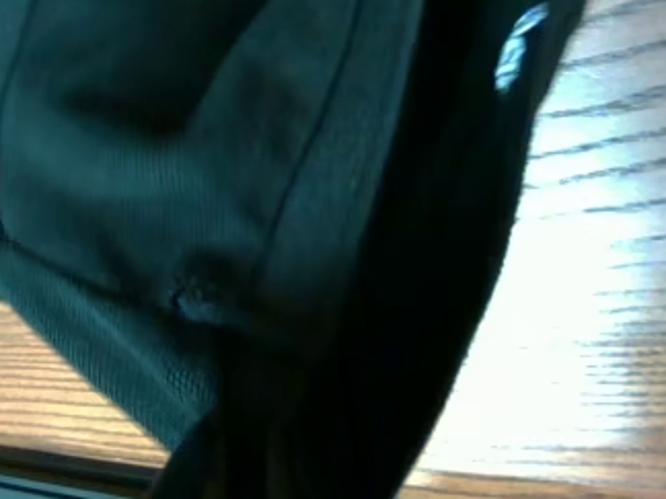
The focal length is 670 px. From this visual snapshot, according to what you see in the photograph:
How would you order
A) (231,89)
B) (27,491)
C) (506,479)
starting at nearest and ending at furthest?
(231,89)
(506,479)
(27,491)

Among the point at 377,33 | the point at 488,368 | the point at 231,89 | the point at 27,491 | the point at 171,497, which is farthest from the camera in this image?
the point at 27,491

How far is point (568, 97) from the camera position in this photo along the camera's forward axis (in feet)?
0.55

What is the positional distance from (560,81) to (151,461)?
0.27m

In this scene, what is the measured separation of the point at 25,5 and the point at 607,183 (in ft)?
0.56

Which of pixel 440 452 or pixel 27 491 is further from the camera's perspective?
pixel 27 491

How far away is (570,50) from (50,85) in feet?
0.48

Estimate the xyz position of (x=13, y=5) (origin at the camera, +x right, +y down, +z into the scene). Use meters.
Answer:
(-0.096, -0.074, 0.186)

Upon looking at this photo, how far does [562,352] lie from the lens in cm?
21.4

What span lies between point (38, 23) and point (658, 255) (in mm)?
185

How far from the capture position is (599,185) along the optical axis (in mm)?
179

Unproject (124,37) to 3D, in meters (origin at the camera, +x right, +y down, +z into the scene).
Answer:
(-0.060, -0.060, 0.181)

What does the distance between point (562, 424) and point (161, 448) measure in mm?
188

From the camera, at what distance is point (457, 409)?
0.798ft

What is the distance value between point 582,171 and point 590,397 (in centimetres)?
8.1

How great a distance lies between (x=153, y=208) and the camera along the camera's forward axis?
0.20 m

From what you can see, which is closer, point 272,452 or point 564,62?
point 272,452

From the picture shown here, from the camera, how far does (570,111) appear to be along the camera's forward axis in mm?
169

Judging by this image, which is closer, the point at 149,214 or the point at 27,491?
the point at 149,214

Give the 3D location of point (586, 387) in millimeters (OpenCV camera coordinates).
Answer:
(77, 42, 219)

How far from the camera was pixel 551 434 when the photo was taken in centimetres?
23.6

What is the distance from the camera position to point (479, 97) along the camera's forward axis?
162 millimetres

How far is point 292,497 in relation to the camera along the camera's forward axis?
0.07 meters
